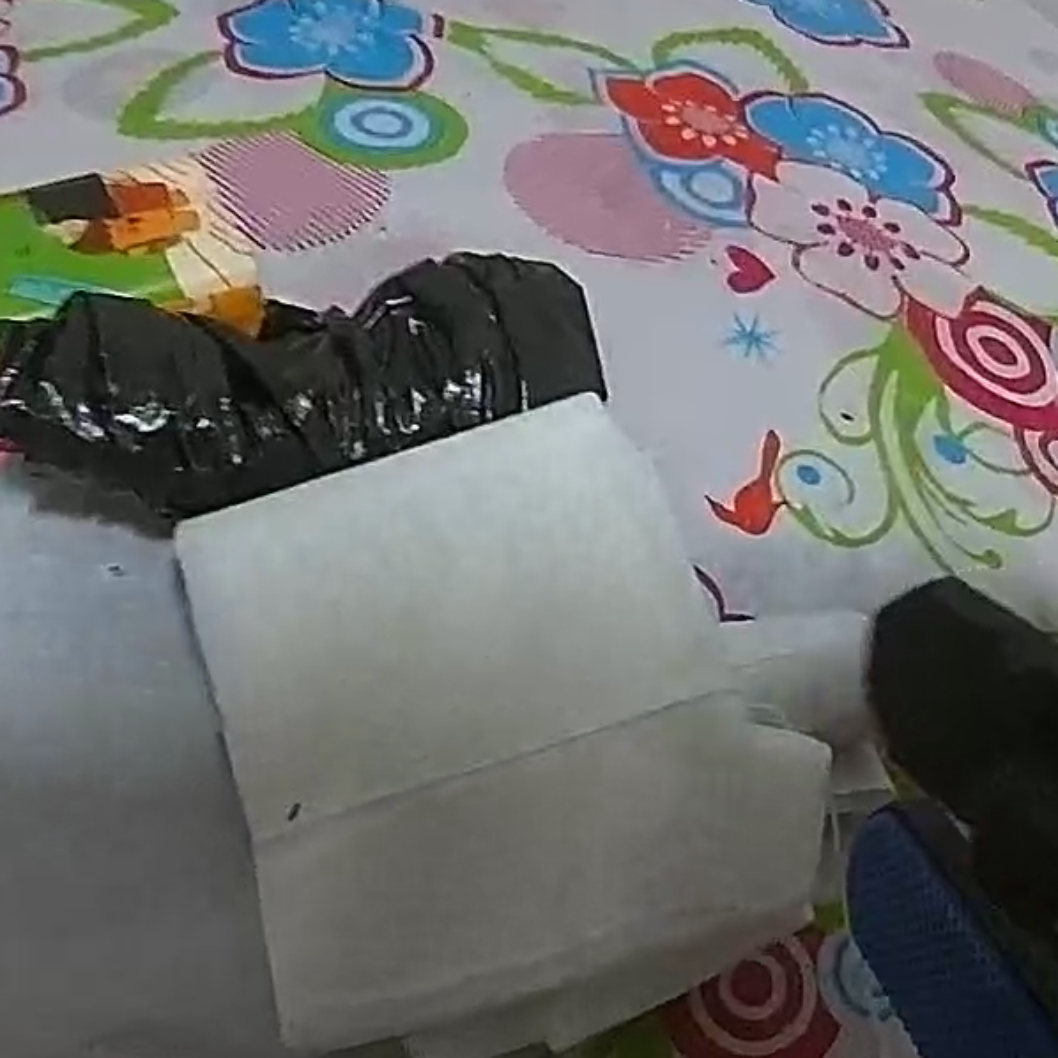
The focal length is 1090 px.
Input: If the robot picked up the white cloth at pixel (521, 809), would it need to carry it left or right to reach the black plastic bag at pixel (177, 411)? Return JSON.
Output: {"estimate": "left"}
Input: If the black plastic bag at pixel (177, 411) were slid to the white cloth at pixel (521, 809), which way would it move in the image, down or up? Return JSON.
Output: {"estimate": "down"}
Input: Is the white cloth at pixel (521, 809) too wide for fingers limited to a 3 cm opening? Return JSON.
Output: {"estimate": true}
